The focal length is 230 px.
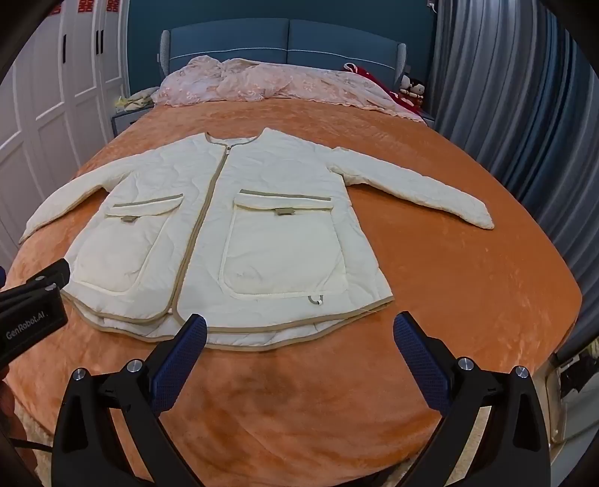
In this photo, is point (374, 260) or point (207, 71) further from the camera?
point (207, 71)

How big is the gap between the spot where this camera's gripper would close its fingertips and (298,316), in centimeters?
14.3

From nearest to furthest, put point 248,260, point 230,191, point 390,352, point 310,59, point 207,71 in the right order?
point 390,352, point 248,260, point 230,191, point 207,71, point 310,59

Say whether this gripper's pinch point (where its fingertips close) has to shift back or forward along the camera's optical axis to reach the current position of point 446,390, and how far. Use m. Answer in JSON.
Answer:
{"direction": "back", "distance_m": 0.073}

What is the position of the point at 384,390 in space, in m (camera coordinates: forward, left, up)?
(0.219, -0.094, -0.159)

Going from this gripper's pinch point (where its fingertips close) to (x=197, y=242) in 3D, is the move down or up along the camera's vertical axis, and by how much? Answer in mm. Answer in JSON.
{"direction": "up", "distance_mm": 49}

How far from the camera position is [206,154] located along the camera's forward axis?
1.726 feet

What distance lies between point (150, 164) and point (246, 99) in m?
0.82

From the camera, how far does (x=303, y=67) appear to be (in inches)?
45.18

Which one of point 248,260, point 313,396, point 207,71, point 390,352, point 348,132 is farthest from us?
point 207,71

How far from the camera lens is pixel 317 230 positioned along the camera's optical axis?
0.36 meters

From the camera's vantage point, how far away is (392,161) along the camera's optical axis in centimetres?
61.7

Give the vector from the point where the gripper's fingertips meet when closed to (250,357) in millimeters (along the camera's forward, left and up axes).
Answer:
(107, 59, -82)

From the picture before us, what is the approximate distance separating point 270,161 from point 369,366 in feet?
1.48

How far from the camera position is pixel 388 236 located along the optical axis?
38.3cm

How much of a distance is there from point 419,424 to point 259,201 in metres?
0.41

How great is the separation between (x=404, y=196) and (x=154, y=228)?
49.6 centimetres

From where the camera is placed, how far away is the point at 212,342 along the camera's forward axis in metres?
0.24

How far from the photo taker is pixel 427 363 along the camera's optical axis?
0.07 metres

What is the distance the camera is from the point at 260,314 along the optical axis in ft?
0.86

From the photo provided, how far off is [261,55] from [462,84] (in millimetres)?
1550

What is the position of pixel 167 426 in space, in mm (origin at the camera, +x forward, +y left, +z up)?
(161, 142, -185)

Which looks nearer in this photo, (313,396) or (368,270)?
(313,396)

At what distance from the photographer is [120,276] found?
25.7 cm

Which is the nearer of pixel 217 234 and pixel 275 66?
pixel 217 234

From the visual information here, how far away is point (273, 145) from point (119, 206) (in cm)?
40.0

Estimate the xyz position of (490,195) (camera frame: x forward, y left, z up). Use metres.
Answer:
(0.602, -0.670, 0.199)
